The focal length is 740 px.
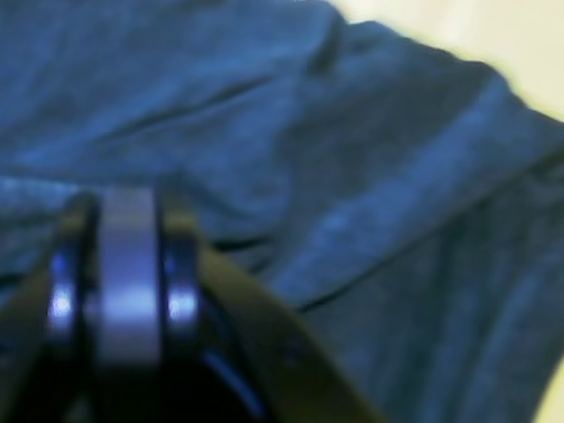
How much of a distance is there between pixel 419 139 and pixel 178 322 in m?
0.14

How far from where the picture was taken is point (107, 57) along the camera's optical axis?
199mm

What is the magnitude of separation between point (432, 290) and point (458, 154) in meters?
0.04

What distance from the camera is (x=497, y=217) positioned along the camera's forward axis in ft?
0.75

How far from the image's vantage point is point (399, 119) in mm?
217

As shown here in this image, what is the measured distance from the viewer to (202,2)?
0.687 ft

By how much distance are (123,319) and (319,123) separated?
124 millimetres

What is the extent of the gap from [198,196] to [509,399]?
10.9cm

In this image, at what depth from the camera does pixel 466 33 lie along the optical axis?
0.791ft

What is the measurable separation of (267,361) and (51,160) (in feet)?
0.41

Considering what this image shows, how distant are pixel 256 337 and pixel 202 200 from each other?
0.11m

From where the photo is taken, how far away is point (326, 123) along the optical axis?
8.13 inches

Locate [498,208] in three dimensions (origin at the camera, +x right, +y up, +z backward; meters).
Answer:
(0.060, 0.000, -0.230)

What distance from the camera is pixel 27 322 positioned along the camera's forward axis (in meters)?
0.09

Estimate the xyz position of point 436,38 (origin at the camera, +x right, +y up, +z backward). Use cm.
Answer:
(4.4, 5.1, -23.7)

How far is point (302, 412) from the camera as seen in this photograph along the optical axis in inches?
2.94

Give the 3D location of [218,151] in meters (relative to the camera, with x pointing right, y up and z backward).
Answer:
(-0.018, 0.016, -0.198)

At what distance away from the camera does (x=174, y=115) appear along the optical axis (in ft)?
0.66
